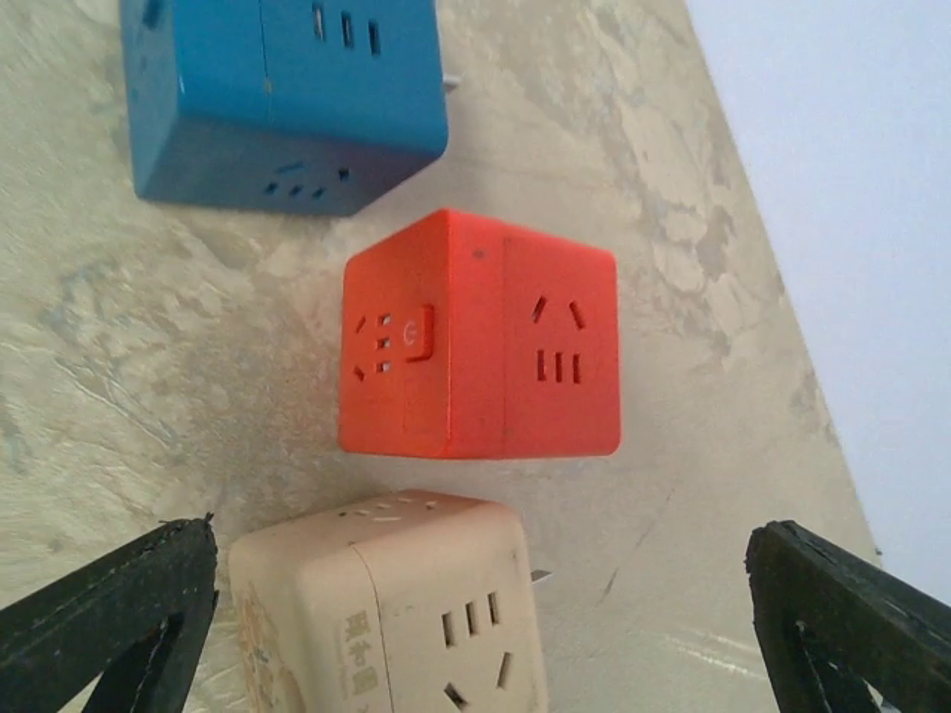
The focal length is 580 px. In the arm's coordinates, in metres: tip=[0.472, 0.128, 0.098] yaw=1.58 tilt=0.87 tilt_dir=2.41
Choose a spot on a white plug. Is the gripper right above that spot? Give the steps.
White plug: pixel (391, 602)
Going straight down, the gripper lands at: (365, 526)
Offset right in the image ≈ 0.001 m
Offset up in the image ≈ -0.014 m
Image right, in the arm's axes = (cos(yaw), sin(yaw)) = (cos(1.58), sin(1.58)) = (-0.009, 1.000)
Image up, in the arm's axes = (-sin(yaw), cos(yaw)) = (-1.000, -0.009)
Move = offset right × image right + offset up × image up = 0.001 × (-0.009, 1.000) + (-0.014) × (-1.000, -0.009) = (0.014, 0.001) m
Target = tip + move = (0.472, 0.128) + (0.014, 0.001) = (0.486, 0.129) m
Distance to move = √(0.014² + 0.001²) = 0.014 m
Lined up (within 0.02 m)? 0.014 < 0.02, so yes
